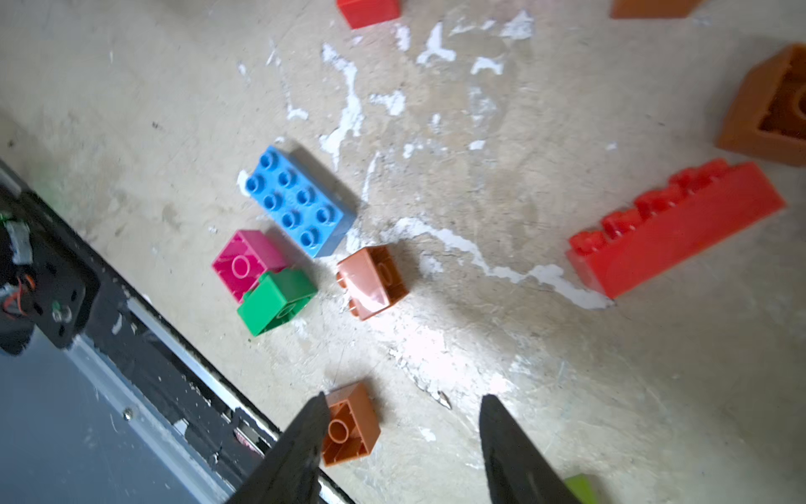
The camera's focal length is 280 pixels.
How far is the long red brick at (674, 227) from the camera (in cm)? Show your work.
True span ~ 2.9 cm
Endpoints: (654, 189), (690, 257)
Apparent span = sqrt((690 - 654)**2 + (257 - 189)**2) = 77 px
Distance from the camera = focal length * true span / apparent span = 280 * 2.9 / 77 = 10.5 cm
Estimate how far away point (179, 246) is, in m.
0.220
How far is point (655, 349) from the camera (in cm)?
14.0
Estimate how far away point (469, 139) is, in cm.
15.8
